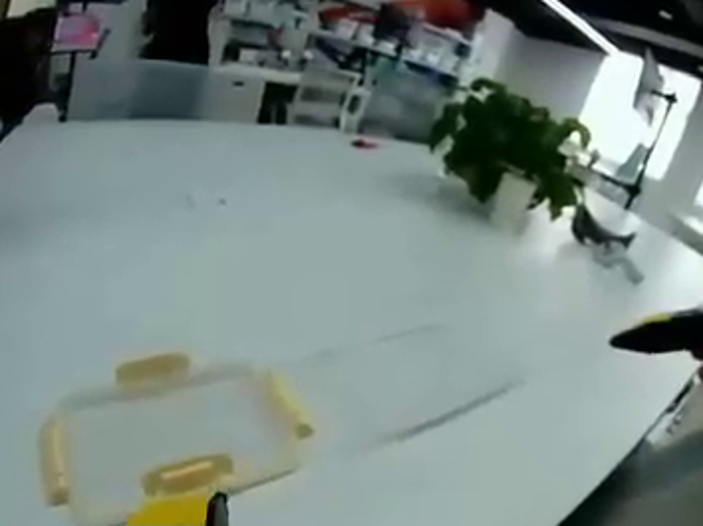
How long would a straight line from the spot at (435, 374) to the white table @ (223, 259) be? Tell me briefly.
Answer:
About 0.280 metres.
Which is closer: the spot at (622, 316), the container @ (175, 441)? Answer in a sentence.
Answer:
The nearer one is the container @ (175, 441).
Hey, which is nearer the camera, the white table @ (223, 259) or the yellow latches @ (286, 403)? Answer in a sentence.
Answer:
It's the yellow latches.
